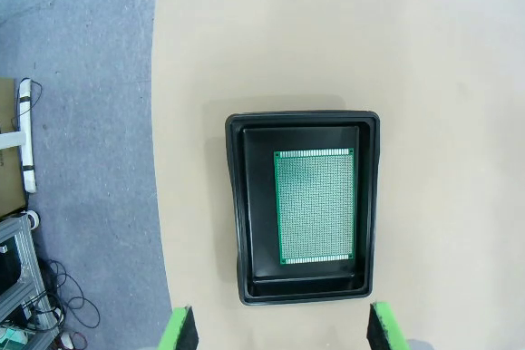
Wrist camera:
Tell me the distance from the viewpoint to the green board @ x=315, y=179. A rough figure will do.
around 321 millimeters
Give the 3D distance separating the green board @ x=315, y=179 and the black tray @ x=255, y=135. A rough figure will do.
around 72 millimeters
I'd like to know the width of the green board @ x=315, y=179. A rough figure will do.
around 79 millimeters
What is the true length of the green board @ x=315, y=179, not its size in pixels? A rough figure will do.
around 118 millimeters
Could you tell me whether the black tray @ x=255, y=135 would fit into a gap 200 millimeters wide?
yes
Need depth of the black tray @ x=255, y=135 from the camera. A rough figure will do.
around 305 millimeters
